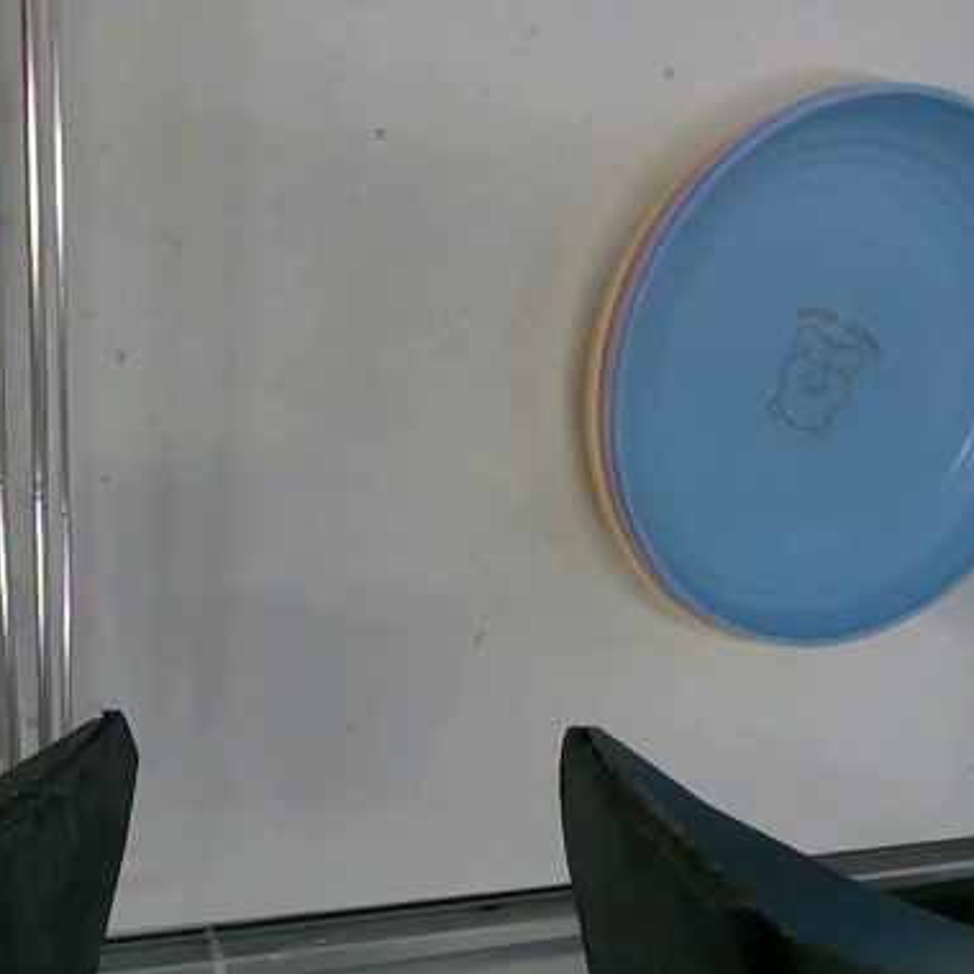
Operator: Turned upside down by a half turn, would the image show the blue plate at (844, 344) in its right half?
A) yes
B) no
Robot: B) no
Operator: Suppose the planner mirrors the frame horizontally. Which side, right or left, holds the blue plate at (844, 344)?
A) right
B) left
Robot: B) left
